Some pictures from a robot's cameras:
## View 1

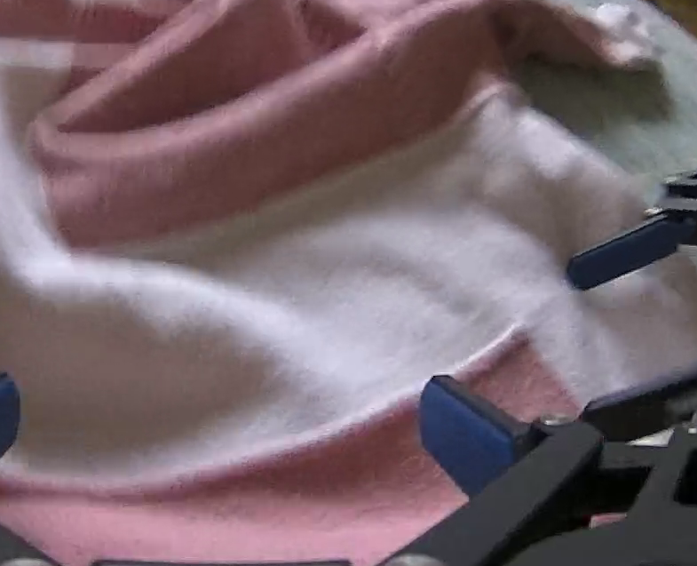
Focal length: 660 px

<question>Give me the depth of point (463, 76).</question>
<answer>34.6 centimetres</answer>
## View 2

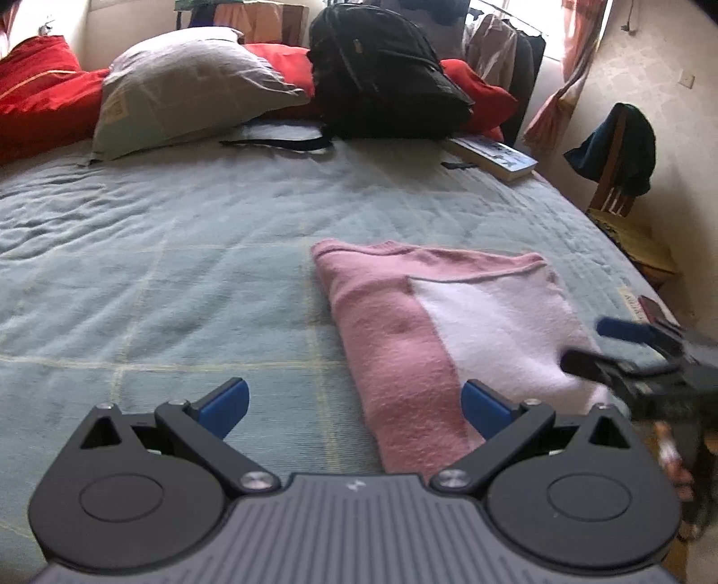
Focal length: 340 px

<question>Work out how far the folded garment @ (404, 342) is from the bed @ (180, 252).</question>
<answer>24.6 centimetres</answer>
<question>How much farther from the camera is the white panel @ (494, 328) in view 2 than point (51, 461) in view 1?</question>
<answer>9.4 centimetres</answer>
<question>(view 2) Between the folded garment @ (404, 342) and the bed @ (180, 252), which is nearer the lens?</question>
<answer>The folded garment</answer>
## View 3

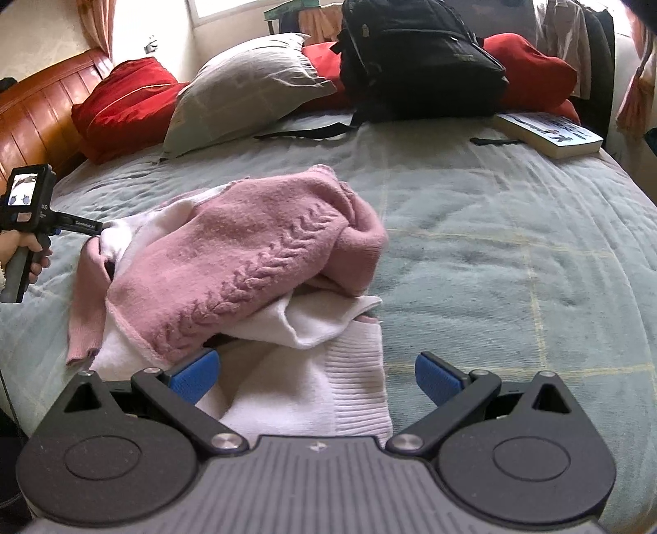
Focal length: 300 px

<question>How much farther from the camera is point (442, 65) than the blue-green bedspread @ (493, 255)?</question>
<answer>14.9 centimetres</answer>
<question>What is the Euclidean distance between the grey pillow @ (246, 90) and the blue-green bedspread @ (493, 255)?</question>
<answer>62.1 centimetres</answer>
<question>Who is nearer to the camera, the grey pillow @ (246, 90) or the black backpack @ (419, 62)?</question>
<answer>The black backpack</answer>
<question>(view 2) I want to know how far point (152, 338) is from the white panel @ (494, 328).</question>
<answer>27.8 centimetres</answer>
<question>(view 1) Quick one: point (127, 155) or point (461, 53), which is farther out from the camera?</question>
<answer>Point (461, 53)</answer>
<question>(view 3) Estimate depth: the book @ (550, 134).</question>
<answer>43.6 centimetres</answer>
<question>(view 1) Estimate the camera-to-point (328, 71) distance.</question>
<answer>28.7 centimetres</answer>
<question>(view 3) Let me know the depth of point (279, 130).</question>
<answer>60.8 centimetres</answer>
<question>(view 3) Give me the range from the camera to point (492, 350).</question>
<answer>20.1 centimetres</answer>
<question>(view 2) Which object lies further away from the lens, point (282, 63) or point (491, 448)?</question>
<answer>Point (282, 63)</answer>
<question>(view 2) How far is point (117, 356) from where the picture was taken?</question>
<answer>21.4 centimetres</answer>
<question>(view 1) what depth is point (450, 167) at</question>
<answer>31.8 centimetres</answer>
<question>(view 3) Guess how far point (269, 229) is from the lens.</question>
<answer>20.5 centimetres</answer>
